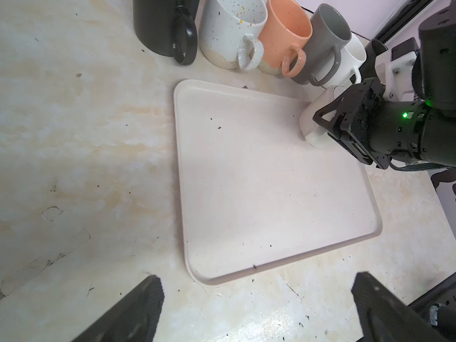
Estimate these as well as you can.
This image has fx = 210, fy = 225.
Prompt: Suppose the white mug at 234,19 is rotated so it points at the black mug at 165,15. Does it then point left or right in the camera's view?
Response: left

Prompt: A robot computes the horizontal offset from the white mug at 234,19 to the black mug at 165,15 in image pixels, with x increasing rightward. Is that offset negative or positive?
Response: negative

